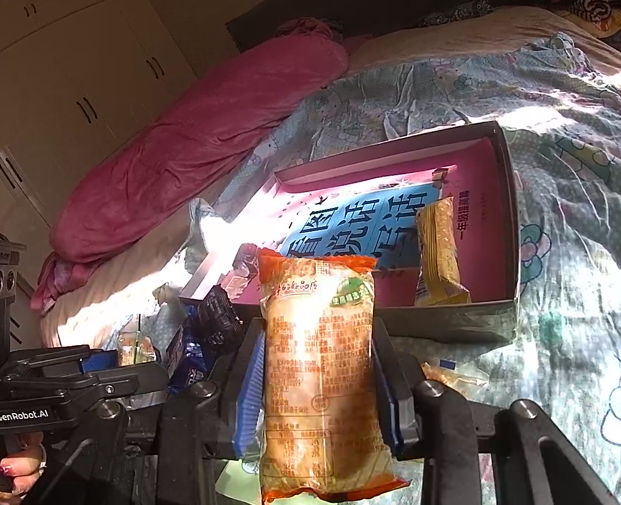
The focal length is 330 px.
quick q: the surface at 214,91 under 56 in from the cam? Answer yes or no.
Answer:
yes
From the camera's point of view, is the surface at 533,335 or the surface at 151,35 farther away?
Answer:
Farther: the surface at 151,35
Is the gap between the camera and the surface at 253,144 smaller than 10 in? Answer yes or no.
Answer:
no
